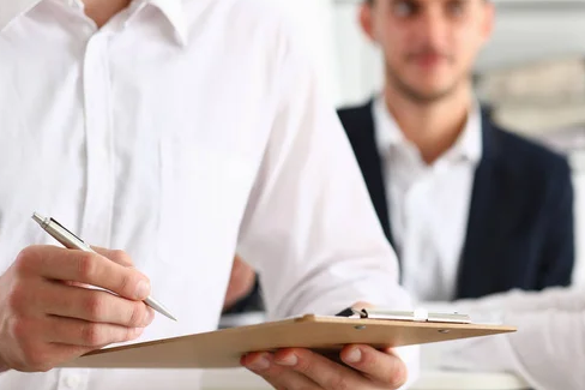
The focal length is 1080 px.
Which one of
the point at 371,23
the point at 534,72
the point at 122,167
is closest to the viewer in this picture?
the point at 122,167

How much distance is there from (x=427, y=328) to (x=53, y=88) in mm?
479

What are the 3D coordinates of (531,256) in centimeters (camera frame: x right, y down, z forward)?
(46, 12, 209)

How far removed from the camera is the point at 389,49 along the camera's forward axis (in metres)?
2.39

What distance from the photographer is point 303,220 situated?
1.22 meters

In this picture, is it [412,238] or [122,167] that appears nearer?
[122,167]

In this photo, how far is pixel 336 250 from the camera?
4.00 ft

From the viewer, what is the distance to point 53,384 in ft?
3.56

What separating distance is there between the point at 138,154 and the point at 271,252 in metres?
0.22

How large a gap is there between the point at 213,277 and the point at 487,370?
21.6 inches

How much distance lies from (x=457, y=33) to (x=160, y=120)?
1354 mm

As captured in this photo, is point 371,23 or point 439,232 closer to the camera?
point 439,232

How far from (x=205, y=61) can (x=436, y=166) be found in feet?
3.61

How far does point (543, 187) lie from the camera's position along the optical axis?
84.0 inches

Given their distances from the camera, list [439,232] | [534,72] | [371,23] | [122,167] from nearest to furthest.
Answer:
[122,167] → [439,232] → [371,23] → [534,72]

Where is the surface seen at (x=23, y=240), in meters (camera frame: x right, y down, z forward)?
(-0.26, 0.04, 1.05)

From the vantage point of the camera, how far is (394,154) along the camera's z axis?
7.40ft

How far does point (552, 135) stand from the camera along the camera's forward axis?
10.2 feet

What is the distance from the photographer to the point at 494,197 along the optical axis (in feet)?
7.02

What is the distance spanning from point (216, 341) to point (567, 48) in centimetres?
263

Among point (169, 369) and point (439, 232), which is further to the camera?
point (439, 232)

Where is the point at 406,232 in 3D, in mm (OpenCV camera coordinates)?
(229, 74, 2166)

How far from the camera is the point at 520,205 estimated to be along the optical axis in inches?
83.4
